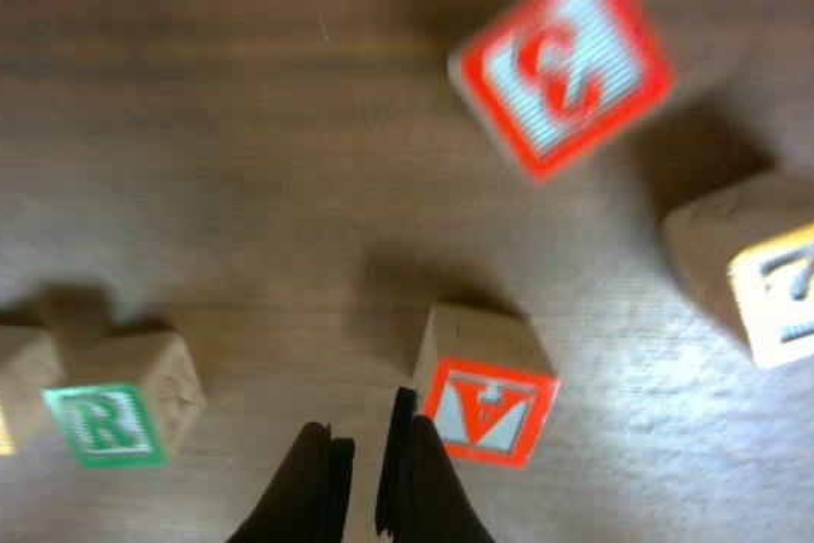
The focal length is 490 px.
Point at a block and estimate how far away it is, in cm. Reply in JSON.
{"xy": [486, 382], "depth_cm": 12.1}
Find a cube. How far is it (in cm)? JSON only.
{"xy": [127, 404], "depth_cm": 13.8}
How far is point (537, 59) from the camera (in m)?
0.091
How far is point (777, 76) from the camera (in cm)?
11.4
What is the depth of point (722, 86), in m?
0.116
